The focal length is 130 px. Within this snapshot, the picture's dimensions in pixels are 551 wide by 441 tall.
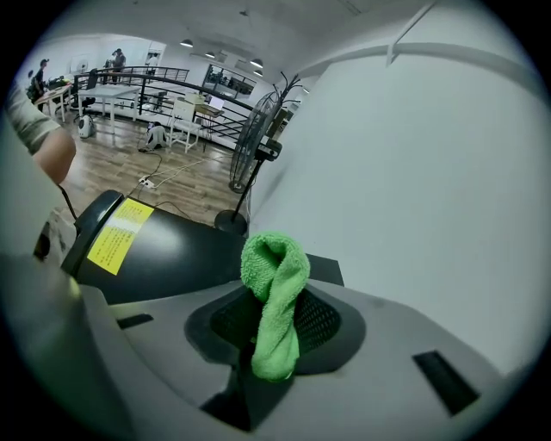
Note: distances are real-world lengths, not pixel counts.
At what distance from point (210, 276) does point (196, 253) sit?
0.026m

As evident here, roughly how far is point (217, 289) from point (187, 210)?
61.80 inches

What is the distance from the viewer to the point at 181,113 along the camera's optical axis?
1.341m

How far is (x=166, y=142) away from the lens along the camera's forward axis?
1.570 m

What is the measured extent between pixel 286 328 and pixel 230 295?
0.050 meters

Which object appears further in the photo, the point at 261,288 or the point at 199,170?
the point at 199,170

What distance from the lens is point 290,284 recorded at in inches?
3.19

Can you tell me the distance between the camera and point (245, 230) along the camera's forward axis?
154.2 cm

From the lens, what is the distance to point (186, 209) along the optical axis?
4.238 ft

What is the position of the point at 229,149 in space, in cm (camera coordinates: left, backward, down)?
(101.8, -248.0, -144.2)

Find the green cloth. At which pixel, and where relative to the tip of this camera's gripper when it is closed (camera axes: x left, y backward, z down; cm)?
[275, 297], offset (-0.6, 2.6, 0.2)

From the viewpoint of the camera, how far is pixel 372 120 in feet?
1.435

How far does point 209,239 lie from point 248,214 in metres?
1.658

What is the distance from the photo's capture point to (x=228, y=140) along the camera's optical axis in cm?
244.7

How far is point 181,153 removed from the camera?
66.96 inches

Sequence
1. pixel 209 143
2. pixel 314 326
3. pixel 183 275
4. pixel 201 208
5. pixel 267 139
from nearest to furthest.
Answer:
1. pixel 314 326
2. pixel 183 275
3. pixel 267 139
4. pixel 201 208
5. pixel 209 143

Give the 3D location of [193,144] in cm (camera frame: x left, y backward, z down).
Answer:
(148.1, -187.4, -128.8)

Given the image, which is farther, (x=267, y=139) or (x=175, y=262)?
(x=267, y=139)
